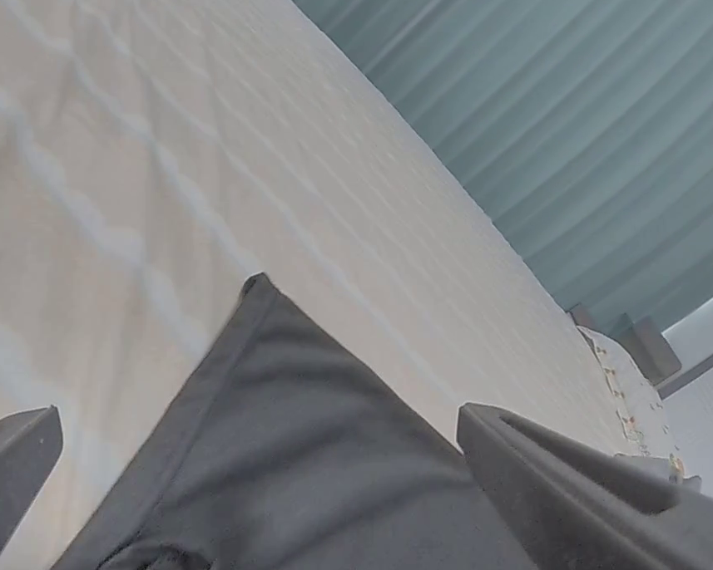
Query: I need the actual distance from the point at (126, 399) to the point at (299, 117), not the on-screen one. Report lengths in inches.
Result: Approximately 16.7 inches.
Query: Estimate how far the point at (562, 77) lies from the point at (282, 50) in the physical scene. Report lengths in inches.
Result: Approximately 45.2 inches.
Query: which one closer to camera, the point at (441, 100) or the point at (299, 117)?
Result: It looks like the point at (299, 117) is nearer.
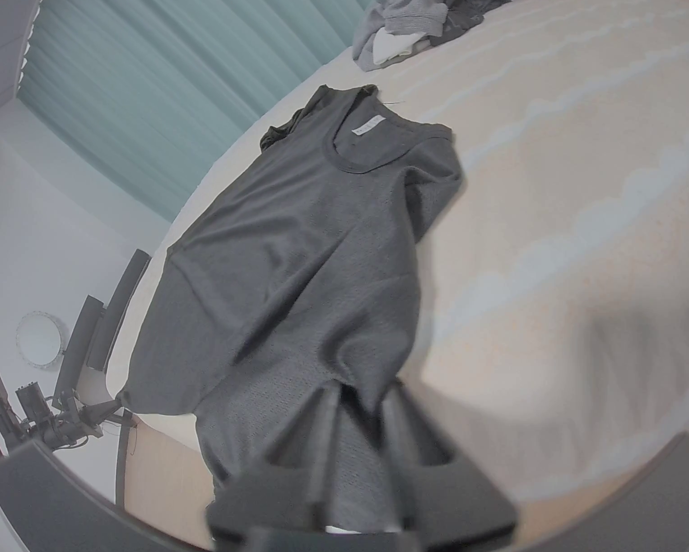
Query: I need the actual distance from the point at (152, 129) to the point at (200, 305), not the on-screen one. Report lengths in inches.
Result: Approximately 82.0 inches.
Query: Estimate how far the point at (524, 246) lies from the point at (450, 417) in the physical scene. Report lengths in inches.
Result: Approximately 2.7 inches.
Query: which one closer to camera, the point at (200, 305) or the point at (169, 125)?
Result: It looks like the point at (200, 305) is nearer.
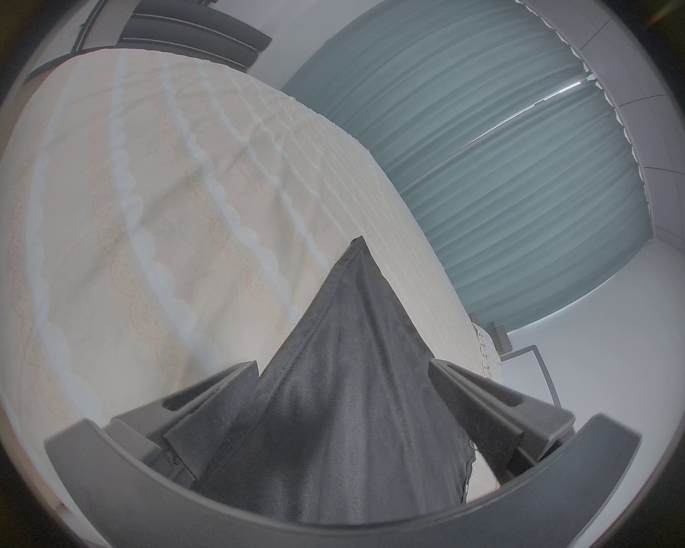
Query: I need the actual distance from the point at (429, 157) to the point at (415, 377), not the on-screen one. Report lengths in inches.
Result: Approximately 58.4 inches.
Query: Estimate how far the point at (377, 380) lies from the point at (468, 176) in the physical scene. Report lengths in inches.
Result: Approximately 60.0 inches.
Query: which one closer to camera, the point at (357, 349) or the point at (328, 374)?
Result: It looks like the point at (328, 374) is nearer.
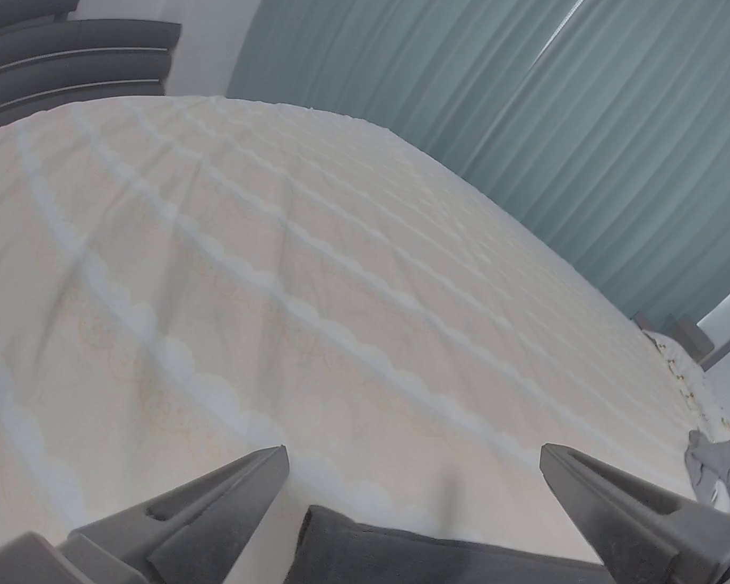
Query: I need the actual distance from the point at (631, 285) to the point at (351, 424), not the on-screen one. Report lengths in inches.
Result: Approximately 65.0 inches.
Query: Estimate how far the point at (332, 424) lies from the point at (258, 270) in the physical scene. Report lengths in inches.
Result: Approximately 4.5 inches.
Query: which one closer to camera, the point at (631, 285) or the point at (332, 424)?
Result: It looks like the point at (332, 424) is nearer.
